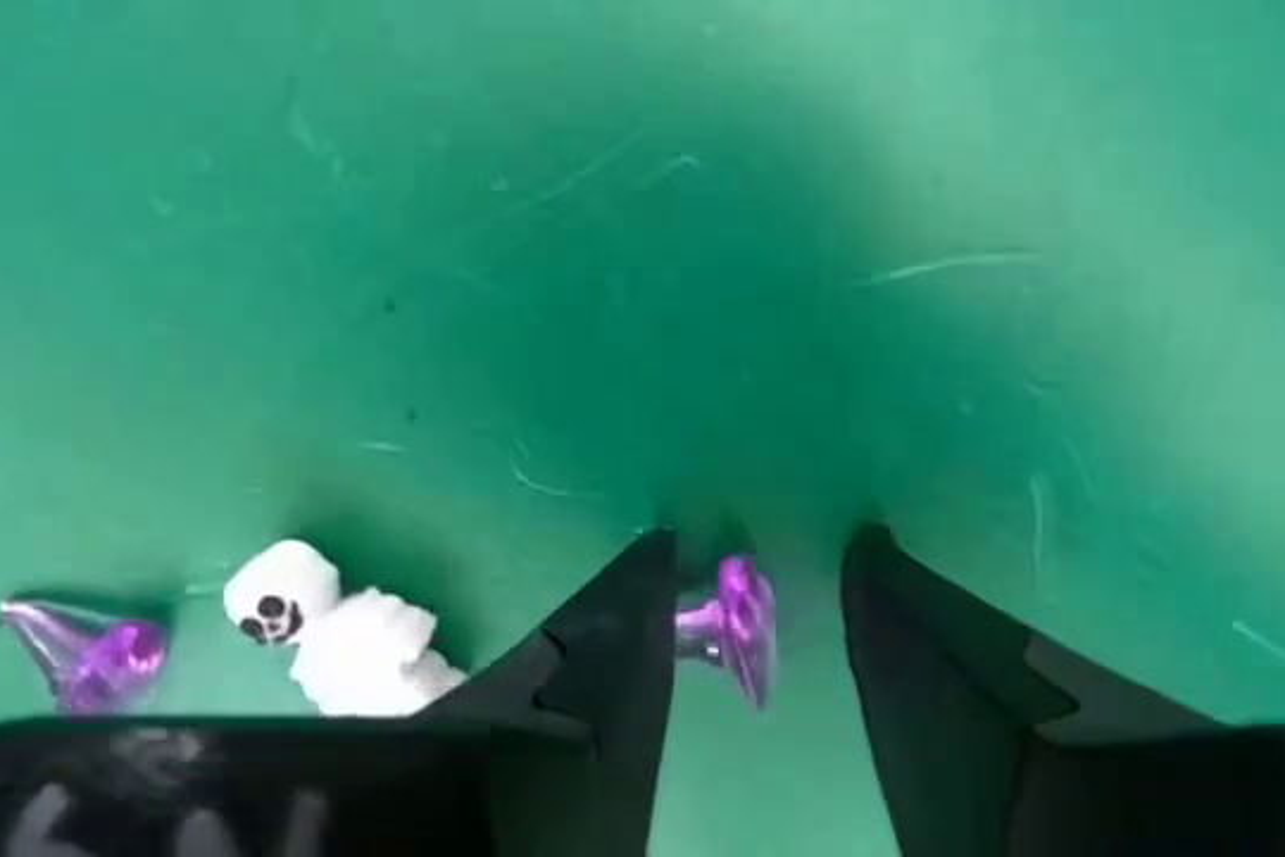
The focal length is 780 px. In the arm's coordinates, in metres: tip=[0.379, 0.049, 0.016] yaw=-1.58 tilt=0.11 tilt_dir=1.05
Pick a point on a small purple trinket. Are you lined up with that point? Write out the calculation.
Small purple trinket: at (96, 653)
Where the gripper would land: (765, 563)
Offset right in the image ≈ -0.096 m
Offset up in the image ≈ -0.014 m
Image right, in the arm's axes = (cos(yaw), sin(yaw)) = (cos(-1.58), sin(-1.58)) = (-0.009, -1.000)
Image up, in the arm's axes = (-sin(yaw), cos(yaw)) = (1.000, -0.009)
Move = offset right * image right + offset up * image up = -0.096 * (-0.009, -1.000) + (-0.014) * (1.000, -0.009) = (-0.013, 0.096) m
New position = tip + move = (0.379, 0.049) + (-0.013, 0.096) = (0.366, 0.145) m
Distance to move = sqrt((-0.013)^2 + 0.096^2) = 0.097 m
Lined up (within 0.02 m)? 0.097 >= 0.02, so no
